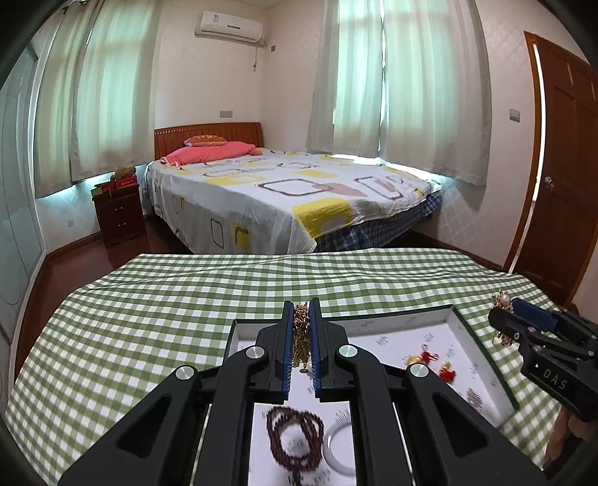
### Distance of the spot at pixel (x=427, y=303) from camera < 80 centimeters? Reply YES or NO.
YES

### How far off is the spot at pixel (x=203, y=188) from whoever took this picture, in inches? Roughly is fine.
35 inches

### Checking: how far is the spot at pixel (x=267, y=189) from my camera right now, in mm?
734 millimeters

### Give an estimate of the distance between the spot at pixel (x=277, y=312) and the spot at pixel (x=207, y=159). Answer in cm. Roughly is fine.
185 centimeters

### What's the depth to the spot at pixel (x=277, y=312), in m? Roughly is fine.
0.34 meters

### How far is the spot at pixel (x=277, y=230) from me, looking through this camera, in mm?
589 millimeters

